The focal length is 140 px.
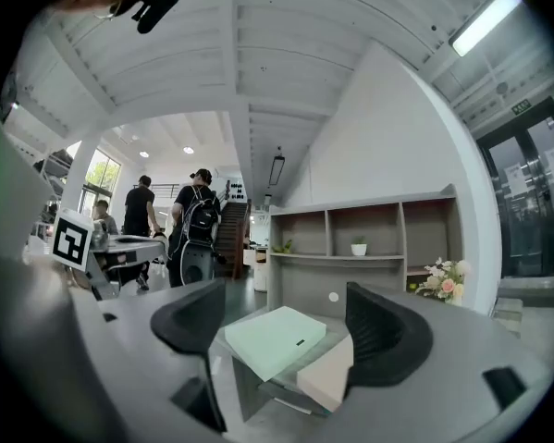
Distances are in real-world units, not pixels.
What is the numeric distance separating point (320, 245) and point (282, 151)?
96.47 inches

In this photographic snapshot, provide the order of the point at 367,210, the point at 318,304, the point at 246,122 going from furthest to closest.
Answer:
the point at 246,122 > the point at 318,304 > the point at 367,210

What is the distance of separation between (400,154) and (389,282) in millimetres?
751

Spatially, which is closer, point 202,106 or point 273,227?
point 273,227

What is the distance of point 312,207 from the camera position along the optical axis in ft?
2.094

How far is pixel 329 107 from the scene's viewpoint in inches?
54.21

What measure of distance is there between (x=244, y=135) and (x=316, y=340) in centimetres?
246.2

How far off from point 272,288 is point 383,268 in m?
0.572

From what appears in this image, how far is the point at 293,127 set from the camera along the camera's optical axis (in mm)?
1971

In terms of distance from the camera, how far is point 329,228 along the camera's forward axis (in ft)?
1.967

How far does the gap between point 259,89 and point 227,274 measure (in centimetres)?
337.7

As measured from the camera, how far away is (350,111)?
1.088 metres

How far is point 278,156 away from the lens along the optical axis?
2.308 meters

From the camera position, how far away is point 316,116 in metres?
1.706

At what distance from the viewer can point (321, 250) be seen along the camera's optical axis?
718mm

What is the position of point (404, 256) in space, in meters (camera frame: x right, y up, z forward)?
(0.467, -0.135, 0.395)

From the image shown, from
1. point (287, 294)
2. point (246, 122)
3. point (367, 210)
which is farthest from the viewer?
point (246, 122)

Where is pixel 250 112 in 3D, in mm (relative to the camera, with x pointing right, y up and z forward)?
(-404, 1574, 1686)

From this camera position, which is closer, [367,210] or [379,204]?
[379,204]

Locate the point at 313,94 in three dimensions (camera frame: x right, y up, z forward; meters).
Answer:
(0.432, 1.566, 1.317)

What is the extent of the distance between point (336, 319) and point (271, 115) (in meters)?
2.396

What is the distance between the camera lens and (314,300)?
692mm

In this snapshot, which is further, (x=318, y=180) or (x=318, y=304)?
(x=318, y=180)
